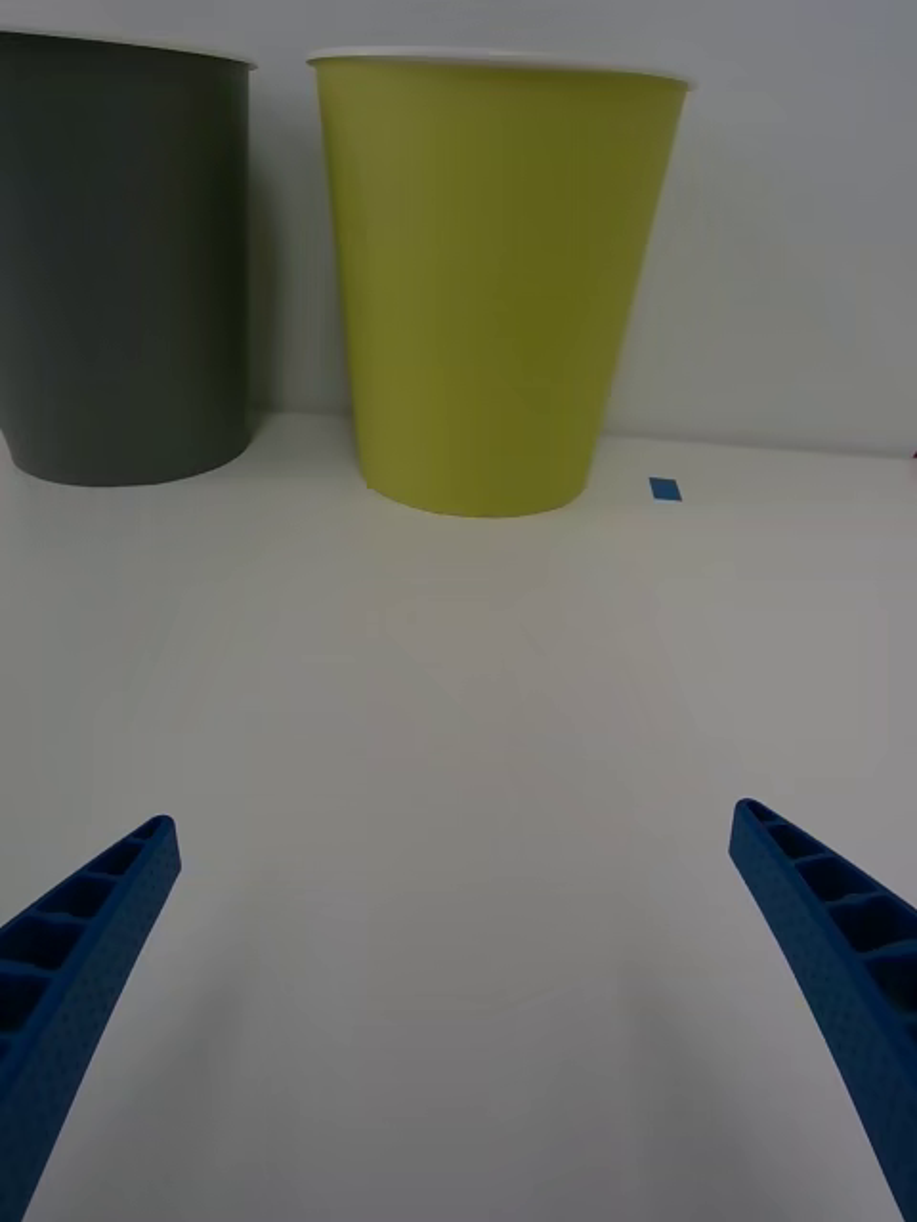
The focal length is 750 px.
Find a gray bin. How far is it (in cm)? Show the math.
Location: (125, 218)
Endpoints: (125, 44), (125, 484)
Span in the image = 484 - 44 = 440 px
Physical span ≈ 22.7 cm
Depth = focal length × physical span / span in the image = 750 × 22.7 / 440 = 38.7 cm
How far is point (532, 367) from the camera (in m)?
0.405
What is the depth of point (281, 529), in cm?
43.1
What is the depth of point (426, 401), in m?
0.421
